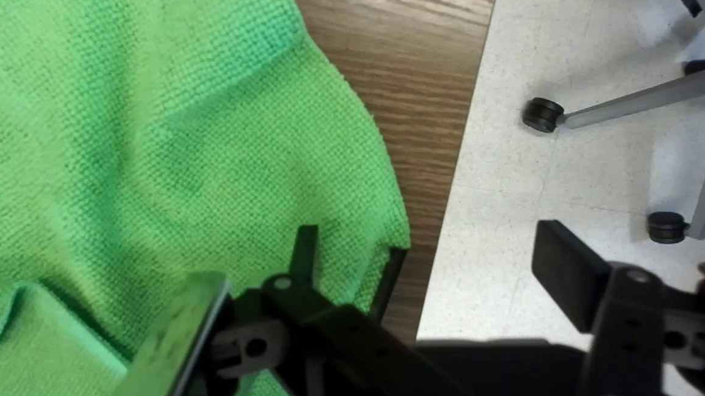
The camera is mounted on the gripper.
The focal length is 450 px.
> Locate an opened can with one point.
I can't see the opened can here.
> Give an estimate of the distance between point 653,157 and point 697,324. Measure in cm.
100.9 centimetres
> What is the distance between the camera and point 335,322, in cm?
9.5 centimetres
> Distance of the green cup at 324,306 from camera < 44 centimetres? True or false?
I'd need a view that shows the green cup, and this one doesn't.
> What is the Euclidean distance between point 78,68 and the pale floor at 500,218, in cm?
88.7 centimetres
